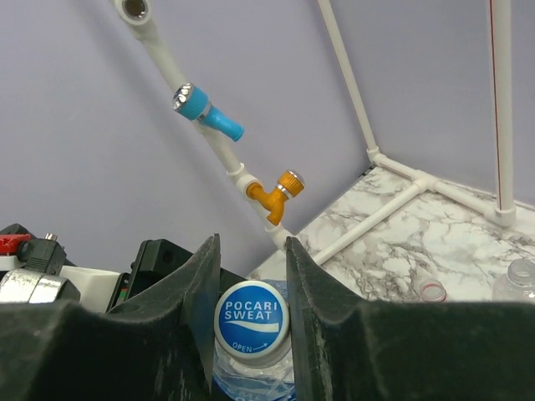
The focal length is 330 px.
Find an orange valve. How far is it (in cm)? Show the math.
Position in the image: (290, 184)
Edge pixels: (262, 205), (295, 172)
Apparent size = √((295 − 262)² + (205 − 172)²) = 47 px
Actual size ≈ 7.1 cm
Depth = focal length × actual size ÷ apparent size = 330 × 7.1 ÷ 47 = 49.9 cm
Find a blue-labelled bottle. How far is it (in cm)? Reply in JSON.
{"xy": [253, 363], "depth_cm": 12.1}
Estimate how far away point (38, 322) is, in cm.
3.9
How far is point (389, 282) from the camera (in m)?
0.647
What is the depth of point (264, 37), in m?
0.677
